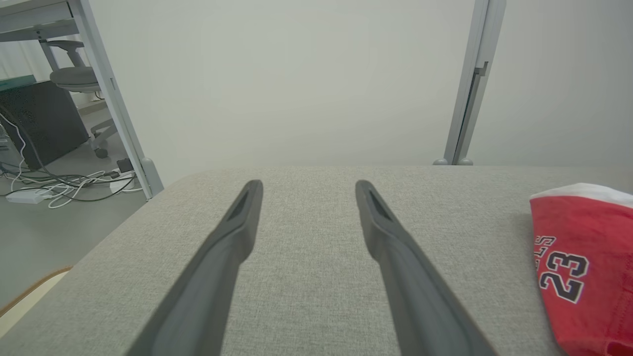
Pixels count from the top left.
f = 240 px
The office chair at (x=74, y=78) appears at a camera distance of 1.353 m.
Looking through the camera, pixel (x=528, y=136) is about 0.654 m away.
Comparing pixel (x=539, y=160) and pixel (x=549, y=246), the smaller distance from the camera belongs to pixel (x=549, y=246).
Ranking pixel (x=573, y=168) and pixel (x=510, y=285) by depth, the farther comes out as pixel (x=573, y=168).
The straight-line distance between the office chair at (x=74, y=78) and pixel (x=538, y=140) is 2.202 m.
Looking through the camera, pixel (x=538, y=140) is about 0.655 m away.
